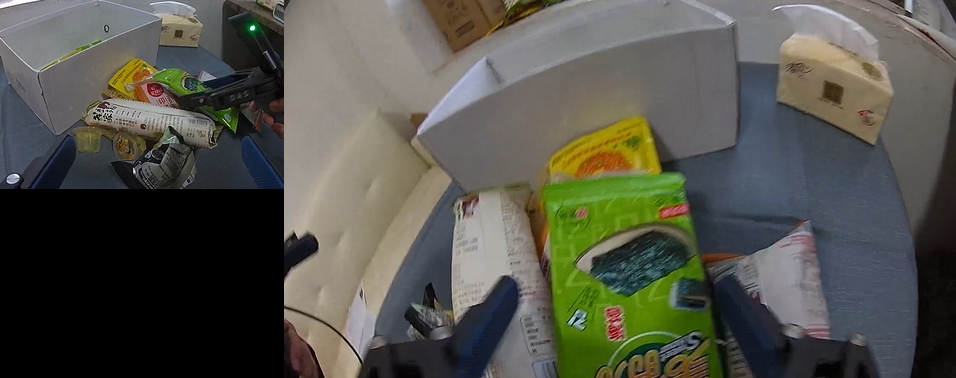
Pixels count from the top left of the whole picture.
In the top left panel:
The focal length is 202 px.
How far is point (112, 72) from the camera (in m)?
0.339
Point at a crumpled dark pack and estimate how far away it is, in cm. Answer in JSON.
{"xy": [163, 167], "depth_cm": 19.6}
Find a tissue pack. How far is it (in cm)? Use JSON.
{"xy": [179, 30], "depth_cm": 54.6}
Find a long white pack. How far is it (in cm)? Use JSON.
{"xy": [150, 118], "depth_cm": 24.4}
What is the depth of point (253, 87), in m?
0.207
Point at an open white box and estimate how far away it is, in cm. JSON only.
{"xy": [84, 60], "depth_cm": 26.8}
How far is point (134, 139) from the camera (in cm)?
24.6
